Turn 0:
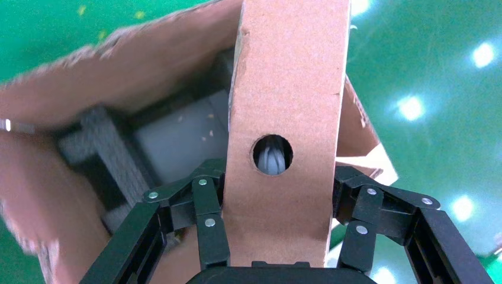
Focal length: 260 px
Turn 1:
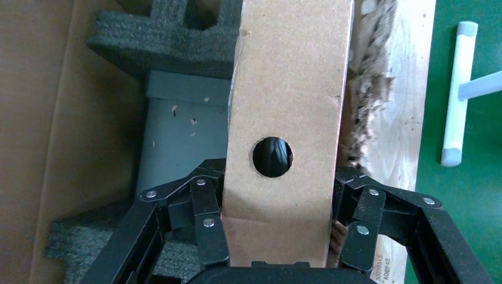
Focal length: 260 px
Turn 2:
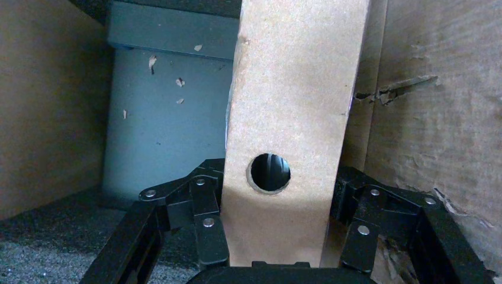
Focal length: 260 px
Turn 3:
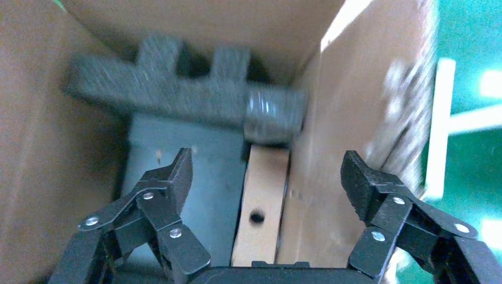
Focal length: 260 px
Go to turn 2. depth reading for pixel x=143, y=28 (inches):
9.4
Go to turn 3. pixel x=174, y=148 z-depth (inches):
13.8
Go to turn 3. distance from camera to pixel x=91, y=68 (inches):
10.8
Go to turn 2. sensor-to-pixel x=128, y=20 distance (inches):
9.4
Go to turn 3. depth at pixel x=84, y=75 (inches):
10.7
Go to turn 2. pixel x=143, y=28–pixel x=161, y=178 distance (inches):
5.7
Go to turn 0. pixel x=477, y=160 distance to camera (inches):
25.3
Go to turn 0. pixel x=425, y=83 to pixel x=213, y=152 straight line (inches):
20.7
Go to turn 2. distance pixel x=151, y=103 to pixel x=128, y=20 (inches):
3.1
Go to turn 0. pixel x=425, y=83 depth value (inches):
24.1
